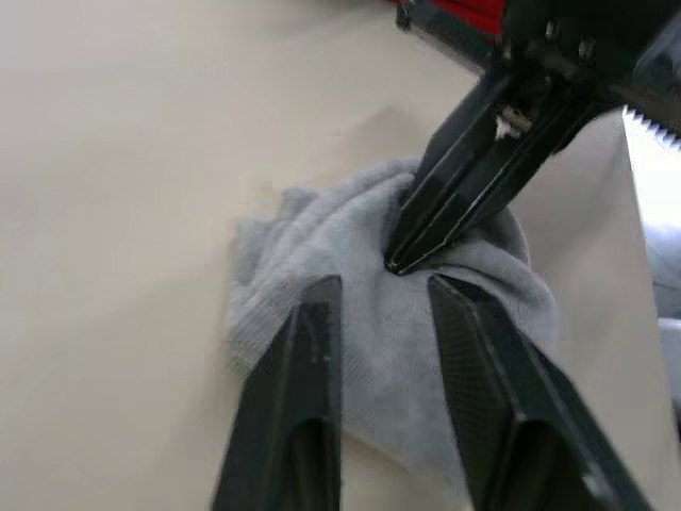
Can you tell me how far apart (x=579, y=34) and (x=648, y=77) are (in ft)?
0.07

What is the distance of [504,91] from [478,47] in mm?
33

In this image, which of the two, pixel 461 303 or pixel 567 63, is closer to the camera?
pixel 461 303

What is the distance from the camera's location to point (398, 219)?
0.13 metres

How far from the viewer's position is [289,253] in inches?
4.38

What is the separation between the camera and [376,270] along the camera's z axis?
0.12 m

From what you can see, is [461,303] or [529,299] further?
[529,299]

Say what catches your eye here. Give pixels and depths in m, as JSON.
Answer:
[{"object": "socks", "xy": [318, 266], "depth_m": 0.107}]

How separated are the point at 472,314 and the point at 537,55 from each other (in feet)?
0.29

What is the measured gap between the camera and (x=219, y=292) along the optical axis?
121 mm

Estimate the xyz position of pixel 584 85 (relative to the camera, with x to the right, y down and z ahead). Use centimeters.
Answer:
(6.8, -4.7, 11.6)

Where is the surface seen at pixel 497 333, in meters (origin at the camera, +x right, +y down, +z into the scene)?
(0.026, 0.013, 0.070)

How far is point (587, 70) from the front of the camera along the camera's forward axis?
0.368 ft

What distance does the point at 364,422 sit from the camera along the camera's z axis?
0.10 metres

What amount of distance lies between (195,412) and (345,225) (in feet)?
0.21

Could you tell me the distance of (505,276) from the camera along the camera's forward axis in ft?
0.41

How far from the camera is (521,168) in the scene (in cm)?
12.3

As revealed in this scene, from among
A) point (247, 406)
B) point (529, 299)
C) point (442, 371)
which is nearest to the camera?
point (247, 406)
